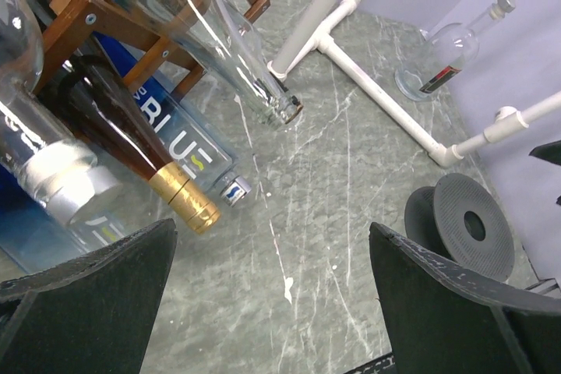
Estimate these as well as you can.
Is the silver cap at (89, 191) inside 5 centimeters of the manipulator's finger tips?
No

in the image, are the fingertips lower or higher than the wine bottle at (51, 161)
Lower

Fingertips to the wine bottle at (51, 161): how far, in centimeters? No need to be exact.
Approximately 11 centimeters

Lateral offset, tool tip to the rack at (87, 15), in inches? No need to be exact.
5 inches to the left

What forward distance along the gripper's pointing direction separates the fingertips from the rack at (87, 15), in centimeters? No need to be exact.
Approximately 13 centimeters

